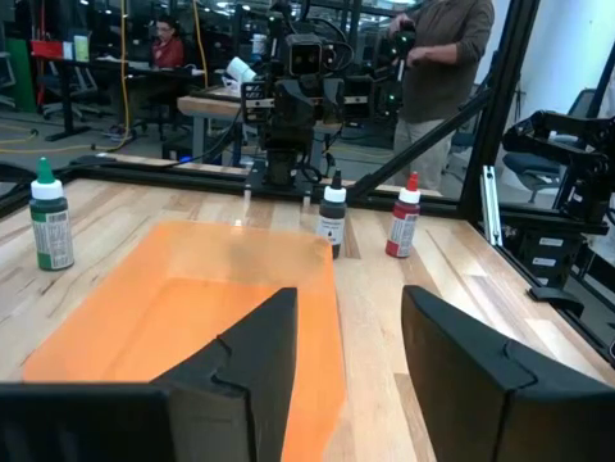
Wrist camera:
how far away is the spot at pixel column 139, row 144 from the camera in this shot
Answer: I'd estimate 3464 mm.
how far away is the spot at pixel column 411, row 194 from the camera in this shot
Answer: I'd estimate 585 mm.
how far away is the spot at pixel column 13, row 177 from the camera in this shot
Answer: I'd estimate 643 mm.
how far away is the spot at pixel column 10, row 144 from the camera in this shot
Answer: I'd estimate 3432 mm.
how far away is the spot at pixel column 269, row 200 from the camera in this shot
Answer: I'd estimate 777 mm.
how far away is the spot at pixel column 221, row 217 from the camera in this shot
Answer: I'd estimate 675 mm.
